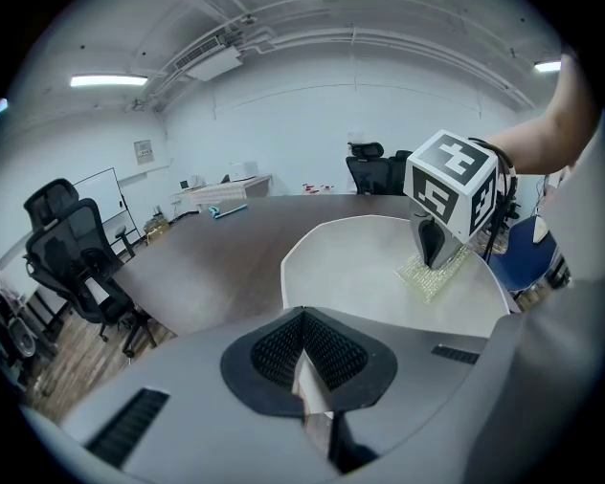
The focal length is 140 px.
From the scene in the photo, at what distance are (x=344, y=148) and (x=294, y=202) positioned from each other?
86.48 inches

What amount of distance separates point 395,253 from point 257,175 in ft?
8.904

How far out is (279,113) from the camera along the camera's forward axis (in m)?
2.098

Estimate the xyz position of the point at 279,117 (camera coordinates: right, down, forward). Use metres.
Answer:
(-0.432, -2.288, 2.132)

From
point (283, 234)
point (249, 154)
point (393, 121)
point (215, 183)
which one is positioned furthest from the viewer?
point (215, 183)

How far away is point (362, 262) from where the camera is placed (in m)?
0.280

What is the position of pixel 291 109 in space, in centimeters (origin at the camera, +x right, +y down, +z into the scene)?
(-20.0, -237.3, 203.3)

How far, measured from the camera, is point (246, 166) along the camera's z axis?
2061 millimetres

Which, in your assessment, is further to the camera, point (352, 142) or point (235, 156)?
point (235, 156)

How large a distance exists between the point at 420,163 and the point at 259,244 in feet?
1.307

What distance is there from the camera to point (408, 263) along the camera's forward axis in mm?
233

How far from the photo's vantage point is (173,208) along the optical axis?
11.919 feet

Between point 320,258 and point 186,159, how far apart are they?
4590mm

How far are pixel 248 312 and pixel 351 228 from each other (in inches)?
9.68

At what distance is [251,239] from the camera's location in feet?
1.450

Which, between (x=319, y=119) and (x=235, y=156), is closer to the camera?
(x=319, y=119)

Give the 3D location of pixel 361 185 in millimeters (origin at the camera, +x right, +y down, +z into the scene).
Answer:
(680, -658, 1537)

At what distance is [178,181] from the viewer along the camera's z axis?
3.227 metres

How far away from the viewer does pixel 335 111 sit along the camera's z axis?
1.931 m

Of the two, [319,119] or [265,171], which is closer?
[319,119]

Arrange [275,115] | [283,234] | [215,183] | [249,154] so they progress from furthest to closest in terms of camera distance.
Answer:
[215,183], [249,154], [275,115], [283,234]

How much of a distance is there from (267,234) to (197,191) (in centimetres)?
237.5

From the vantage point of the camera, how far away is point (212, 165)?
111.47 inches
